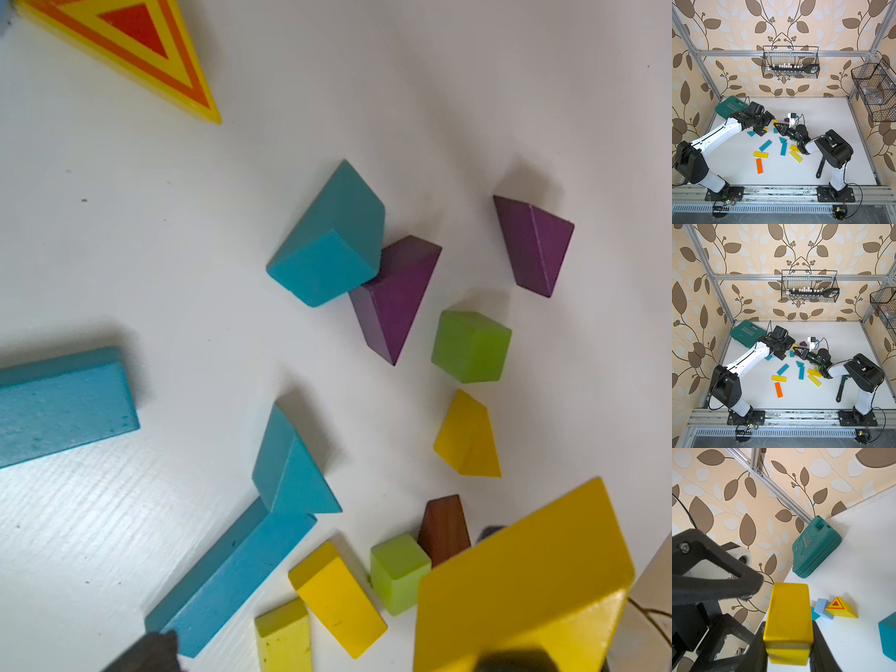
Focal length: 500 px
Input: Checking: how far is the striped yellow triangle located at <134, 39> from my camera right now?
Output: 6.4in.
Input: The striped yellow triangle located at <134, 39> and the spot at pixel <177, 490>: distance?
Output: My estimate is 6.7in.
Input: Check: the spot at pixel <51, 388> nearer than 18in to camera? True or false?
Output: true
